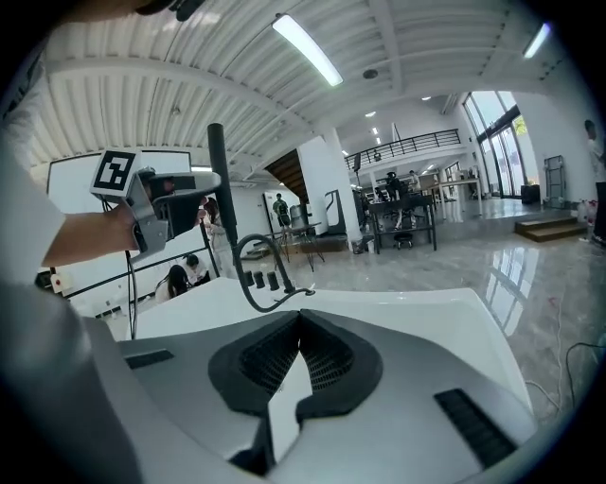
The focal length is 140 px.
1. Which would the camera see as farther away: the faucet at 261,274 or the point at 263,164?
The point at 263,164
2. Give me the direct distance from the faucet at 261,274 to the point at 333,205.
Roughly 2.97 meters
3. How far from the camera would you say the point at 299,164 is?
Roughly 4.12 meters
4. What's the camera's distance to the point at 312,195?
Roughly 3.44 meters
